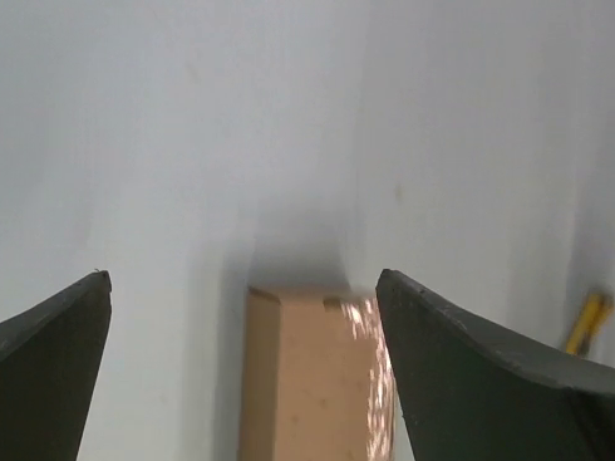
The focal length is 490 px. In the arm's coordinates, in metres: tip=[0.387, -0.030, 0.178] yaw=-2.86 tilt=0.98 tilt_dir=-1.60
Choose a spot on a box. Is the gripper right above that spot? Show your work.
Box: pixel (304, 433)
Where the gripper would land: (132, 248)
Error right in the image ≈ 0.095 m
Error up in the image ≈ -0.115 m
Image right, in the arm's axes = (cos(yaw), sin(yaw)) = (cos(-2.86), sin(-2.86)) = (-0.961, -0.278)
Image up, in the arm's axes = (-sin(yaw), cos(yaw)) = (0.278, -0.961)
Move = error right × image right + error up × image up = 0.095 × (-0.961, -0.278) + (-0.115) × (0.278, -0.961) = (-0.123, 0.084) m
Target = tip + move = (0.387, -0.030) + (-0.123, 0.084) = (0.264, 0.054) m
Length of the move = √((-0.123)² + 0.084²) = 0.149 m
Lined up (within 0.02 m)? 0.149 ≥ 0.02, so no
